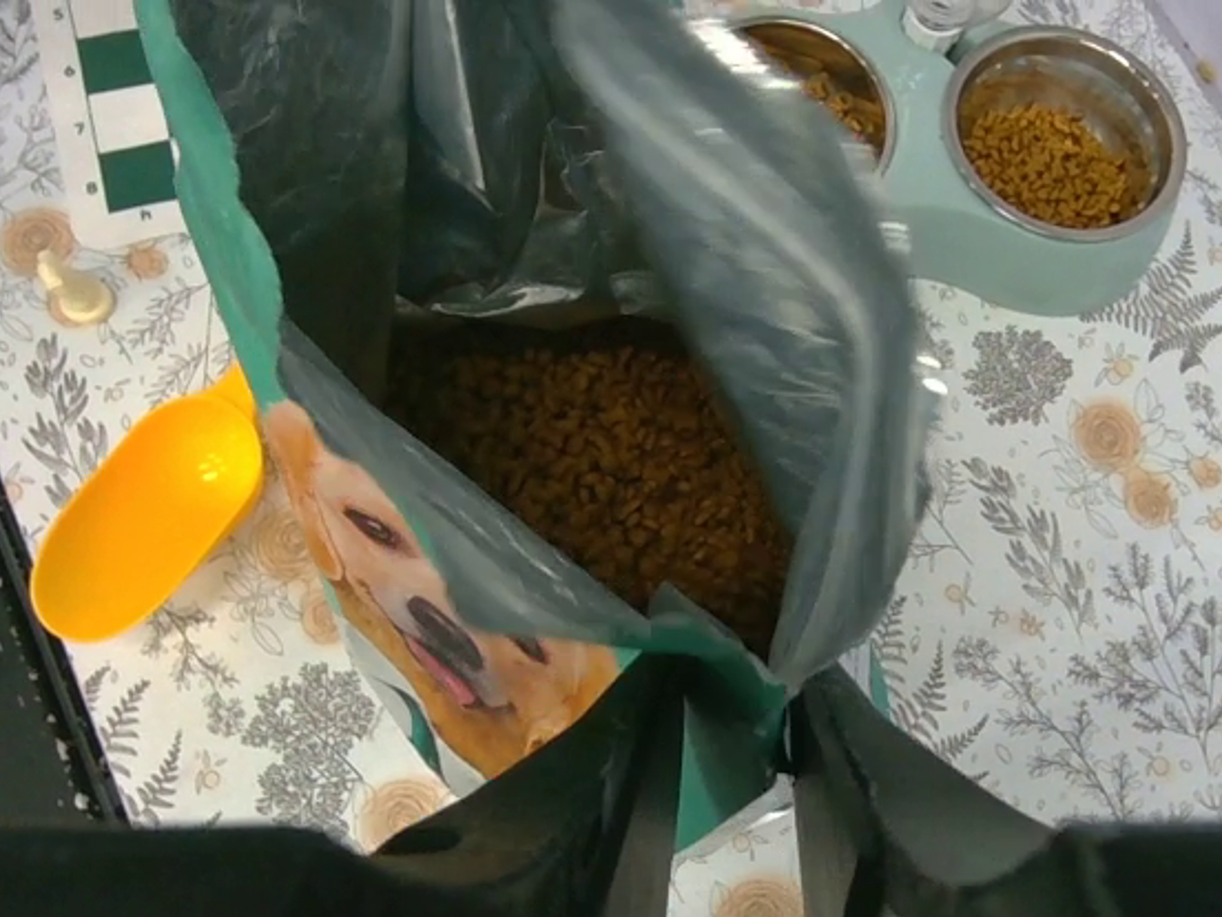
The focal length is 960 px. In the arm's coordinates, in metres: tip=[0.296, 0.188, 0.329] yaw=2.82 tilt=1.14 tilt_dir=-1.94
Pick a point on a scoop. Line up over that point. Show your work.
Scoop: pixel (173, 488)
Where the gripper would land: (681, 754)
Error right in the picture ≈ -0.239 m
Error up in the picture ≈ 0.121 m
Picture right, in the arm's axes = (cos(yaw), sin(yaw)) = (cos(2.82), sin(2.82)) = (-0.949, 0.316)
Picture up, in the arm's axes = (-sin(yaw), cos(yaw)) = (-0.316, -0.949)
Move = error right × picture right + error up × picture up = -0.239 × (-0.949, 0.316) + 0.121 × (-0.316, -0.949) = (0.189, -0.190) m
New position = tip + move = (0.296, 0.188) + (0.189, -0.190) = (0.485, -0.002) m
Distance to move = √(0.189² + (-0.190)²) = 0.268 m
Already lined up (within 0.02 m)? 0.268 ≥ 0.02, so no
